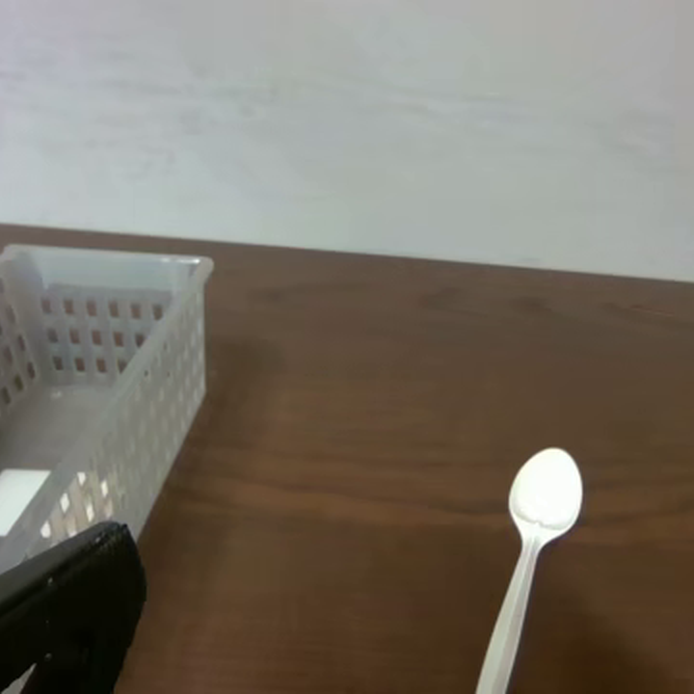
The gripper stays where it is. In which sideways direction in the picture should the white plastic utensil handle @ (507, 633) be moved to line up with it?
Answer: left
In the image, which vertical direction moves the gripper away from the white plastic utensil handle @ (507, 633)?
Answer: up
